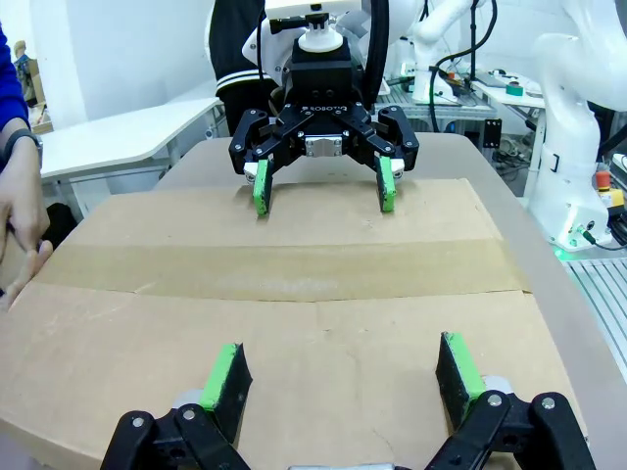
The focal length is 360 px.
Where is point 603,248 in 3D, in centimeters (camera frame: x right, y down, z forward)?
(53.1, 1.0, 47.4)

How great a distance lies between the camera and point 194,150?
0.703 meters

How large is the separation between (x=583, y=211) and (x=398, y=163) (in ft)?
1.396

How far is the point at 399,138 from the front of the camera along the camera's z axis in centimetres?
30.8

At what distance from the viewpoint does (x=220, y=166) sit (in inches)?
24.37

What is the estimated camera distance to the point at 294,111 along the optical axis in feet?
1.072

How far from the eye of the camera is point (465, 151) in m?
0.645

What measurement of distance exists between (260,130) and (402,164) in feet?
0.446

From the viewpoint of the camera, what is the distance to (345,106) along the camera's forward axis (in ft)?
1.048

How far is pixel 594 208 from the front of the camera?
0.462 m

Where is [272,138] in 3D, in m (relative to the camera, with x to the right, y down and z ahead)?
(-0.029, -0.093, 0.308)

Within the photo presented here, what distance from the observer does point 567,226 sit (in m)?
0.489

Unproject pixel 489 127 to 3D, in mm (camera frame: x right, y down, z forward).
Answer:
(678, -424, 1146)

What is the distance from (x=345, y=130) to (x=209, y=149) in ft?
1.524

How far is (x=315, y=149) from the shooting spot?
317mm
